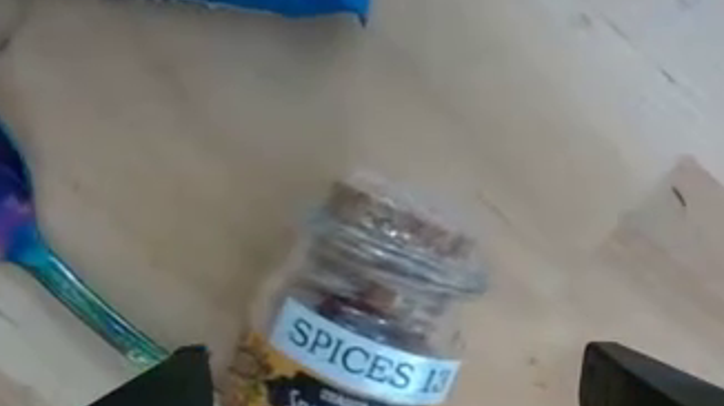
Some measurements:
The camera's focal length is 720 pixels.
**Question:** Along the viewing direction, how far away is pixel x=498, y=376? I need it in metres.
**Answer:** I'd estimate 0.16 m.

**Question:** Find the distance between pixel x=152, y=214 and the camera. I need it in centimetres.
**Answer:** About 15 cm from the camera.

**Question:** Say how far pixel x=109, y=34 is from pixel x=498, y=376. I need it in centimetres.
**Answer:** Roughly 11 cm.

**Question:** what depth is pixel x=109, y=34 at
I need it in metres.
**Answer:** It's roughly 0.15 m from the lens.

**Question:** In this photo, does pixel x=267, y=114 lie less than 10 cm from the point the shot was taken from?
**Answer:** nope

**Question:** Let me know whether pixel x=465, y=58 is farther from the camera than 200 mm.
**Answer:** nope

